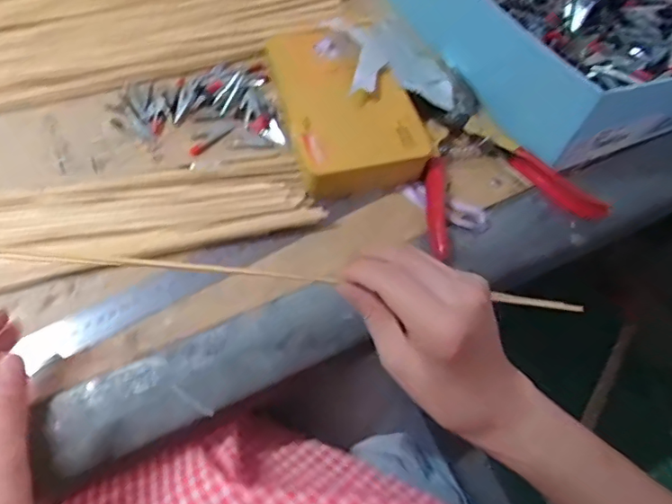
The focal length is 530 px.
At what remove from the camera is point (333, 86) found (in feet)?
1.45

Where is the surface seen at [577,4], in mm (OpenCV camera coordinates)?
(221, -234, 508)

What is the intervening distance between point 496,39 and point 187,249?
30.6 cm

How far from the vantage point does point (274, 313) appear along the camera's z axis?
39.7 centimetres

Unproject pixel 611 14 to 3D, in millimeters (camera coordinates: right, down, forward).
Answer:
(248, -220, 505)

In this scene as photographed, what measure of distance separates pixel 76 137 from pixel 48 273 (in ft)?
0.45

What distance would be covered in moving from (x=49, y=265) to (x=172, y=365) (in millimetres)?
128

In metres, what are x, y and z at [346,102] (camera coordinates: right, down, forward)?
(0.007, -0.126, 0.435)

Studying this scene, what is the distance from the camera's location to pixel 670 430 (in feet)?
3.80

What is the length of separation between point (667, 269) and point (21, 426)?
1151 mm

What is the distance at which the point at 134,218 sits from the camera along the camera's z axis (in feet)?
1.33

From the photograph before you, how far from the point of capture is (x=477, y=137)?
0.48 meters

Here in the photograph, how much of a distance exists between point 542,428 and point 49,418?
0.31 m

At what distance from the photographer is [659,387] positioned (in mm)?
1134

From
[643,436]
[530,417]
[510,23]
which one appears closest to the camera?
[530,417]

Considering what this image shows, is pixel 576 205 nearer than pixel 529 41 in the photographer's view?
No

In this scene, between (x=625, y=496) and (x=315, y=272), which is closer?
(x=625, y=496)

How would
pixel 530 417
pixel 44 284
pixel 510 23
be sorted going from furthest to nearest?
1. pixel 510 23
2. pixel 44 284
3. pixel 530 417

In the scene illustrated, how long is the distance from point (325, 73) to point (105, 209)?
221mm

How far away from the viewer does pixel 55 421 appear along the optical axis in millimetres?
343

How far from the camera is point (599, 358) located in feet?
3.81

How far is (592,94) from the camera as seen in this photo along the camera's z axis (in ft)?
1.33

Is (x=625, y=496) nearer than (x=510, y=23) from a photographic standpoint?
Yes
